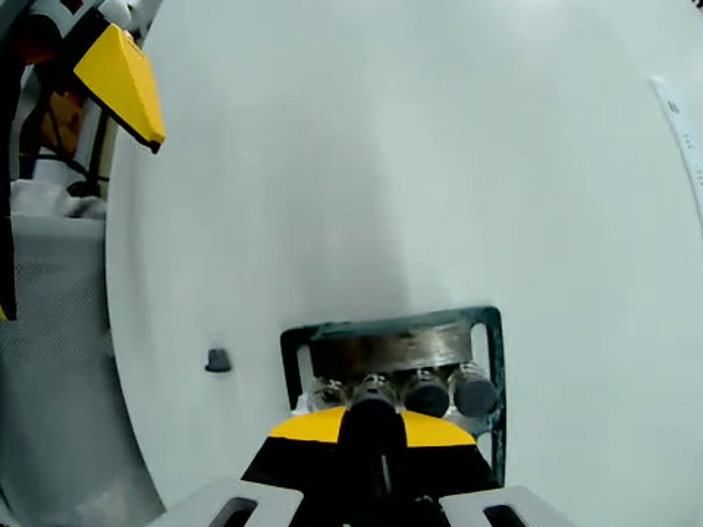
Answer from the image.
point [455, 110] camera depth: 195 mm
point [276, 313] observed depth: 196 mm
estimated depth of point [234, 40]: 228 mm
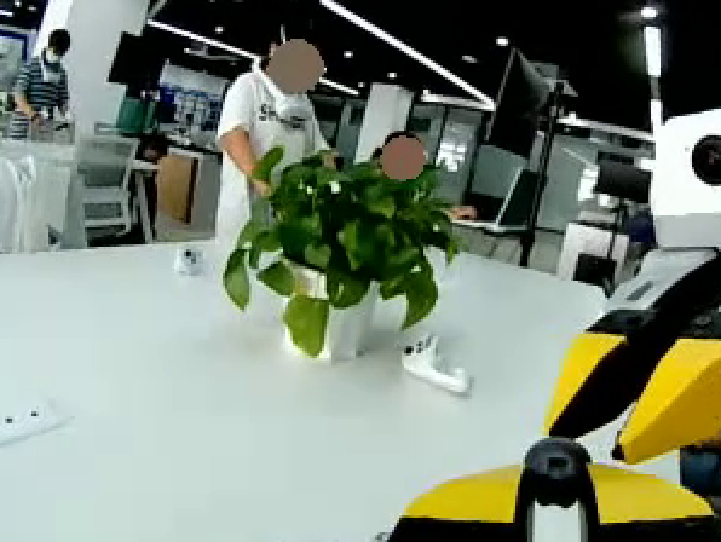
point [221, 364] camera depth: 661 mm
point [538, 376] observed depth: 797 mm
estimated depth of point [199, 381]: 605 mm
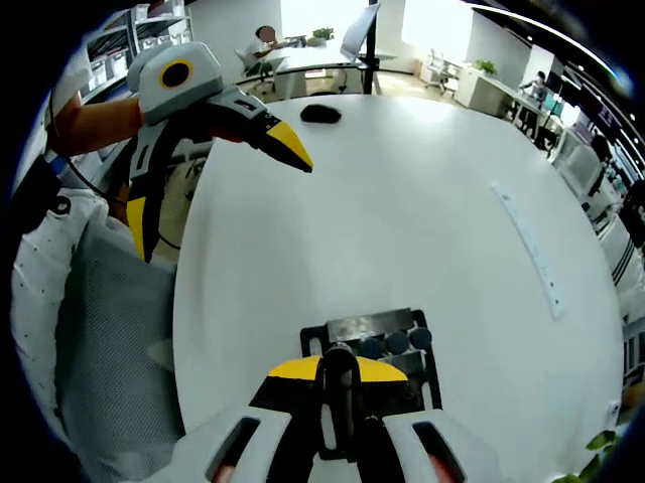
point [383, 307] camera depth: 229 mm
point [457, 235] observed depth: 276 mm
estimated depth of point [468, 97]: 2127 mm
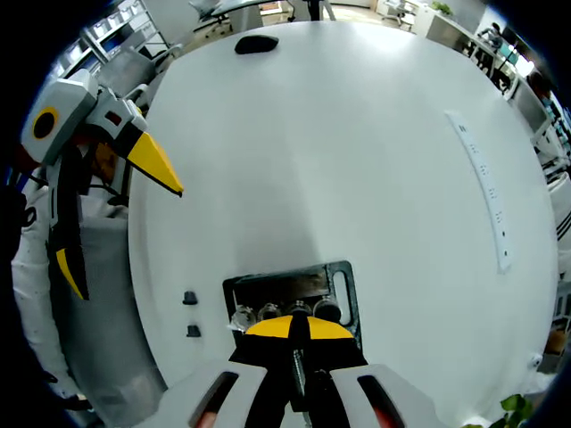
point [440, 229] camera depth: 186 mm
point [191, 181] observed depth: 219 mm
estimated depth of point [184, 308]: 193 mm
